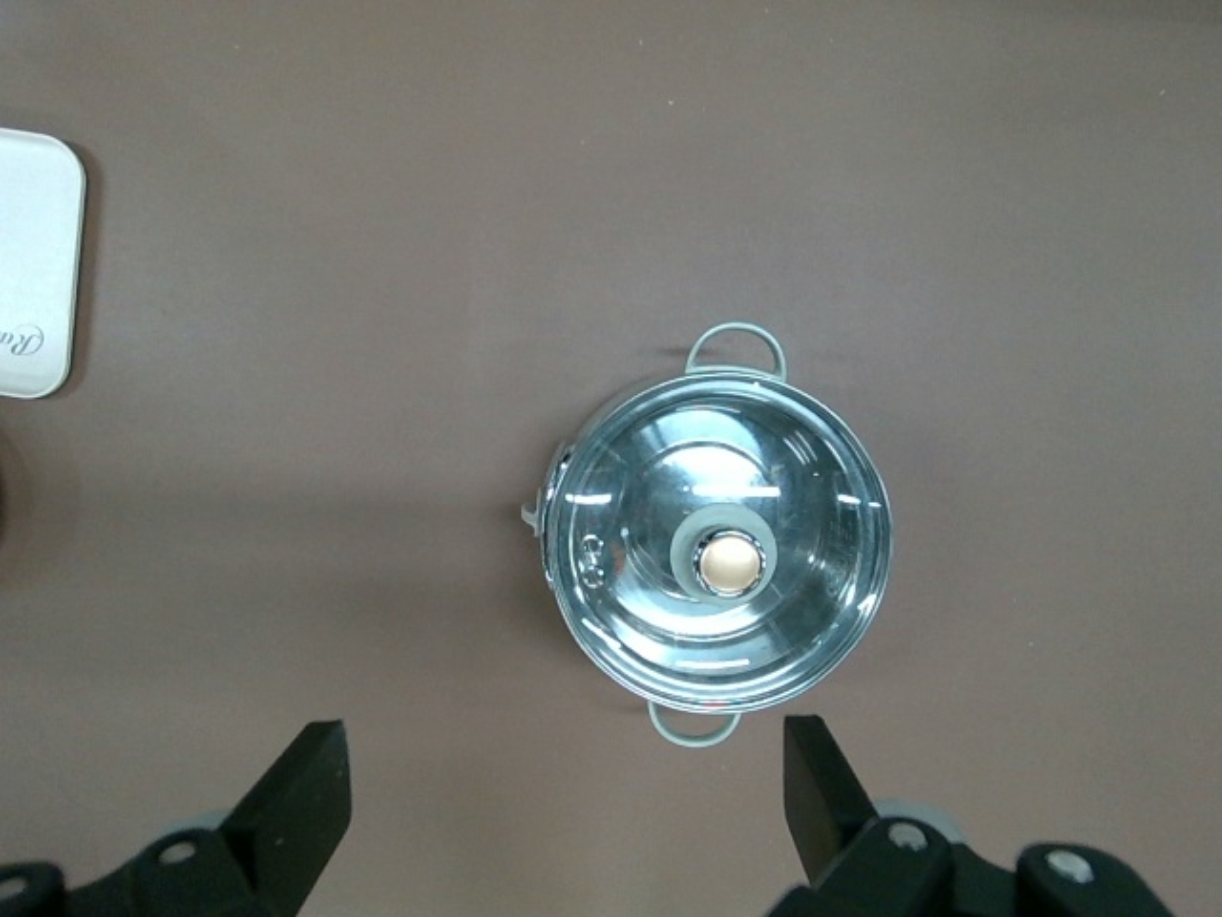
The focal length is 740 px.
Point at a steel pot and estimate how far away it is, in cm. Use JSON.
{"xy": [722, 554], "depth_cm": 46.6}
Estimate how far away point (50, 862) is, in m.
0.669
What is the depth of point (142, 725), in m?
0.662
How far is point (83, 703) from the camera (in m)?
0.661
